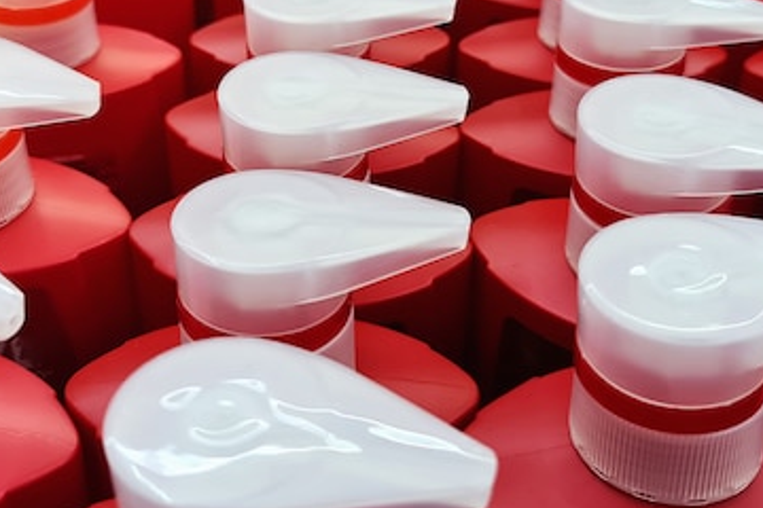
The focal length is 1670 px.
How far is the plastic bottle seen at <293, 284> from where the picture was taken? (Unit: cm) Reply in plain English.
Its depth is about 31.1cm.
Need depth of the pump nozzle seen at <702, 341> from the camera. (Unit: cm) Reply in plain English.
I'd estimate 29.7cm.
